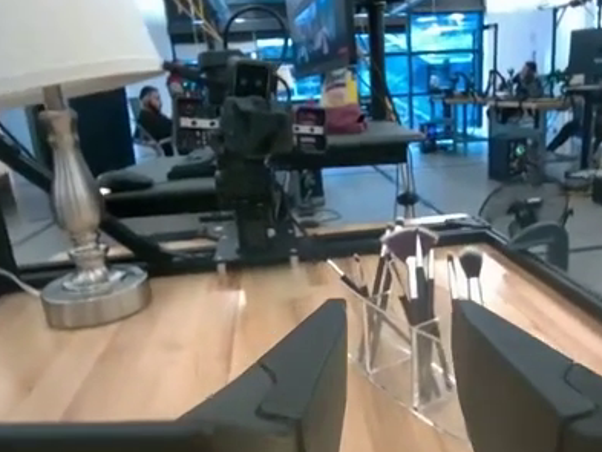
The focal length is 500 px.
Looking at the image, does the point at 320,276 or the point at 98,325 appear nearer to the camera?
the point at 98,325

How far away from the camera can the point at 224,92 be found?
64.9 cm

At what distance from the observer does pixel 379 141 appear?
1.063 meters

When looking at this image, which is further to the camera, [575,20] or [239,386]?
[575,20]

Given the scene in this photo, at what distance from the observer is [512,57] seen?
5.079 metres

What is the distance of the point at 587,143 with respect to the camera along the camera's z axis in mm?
4237

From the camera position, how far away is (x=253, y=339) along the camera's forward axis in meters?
0.540

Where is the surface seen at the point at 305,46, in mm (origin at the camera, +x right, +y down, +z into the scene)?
(15, -456, 1277)

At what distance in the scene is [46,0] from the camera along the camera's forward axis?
50.0cm

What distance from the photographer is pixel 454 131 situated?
17.955 feet

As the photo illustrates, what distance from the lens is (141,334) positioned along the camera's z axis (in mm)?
576

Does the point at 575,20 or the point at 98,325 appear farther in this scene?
the point at 575,20

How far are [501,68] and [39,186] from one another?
5.320m

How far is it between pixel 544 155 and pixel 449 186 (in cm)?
99.0

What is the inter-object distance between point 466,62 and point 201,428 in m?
5.751

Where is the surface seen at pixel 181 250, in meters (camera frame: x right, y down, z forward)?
(-0.186, 0.039, 0.809)

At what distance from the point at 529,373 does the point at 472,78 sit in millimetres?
5693
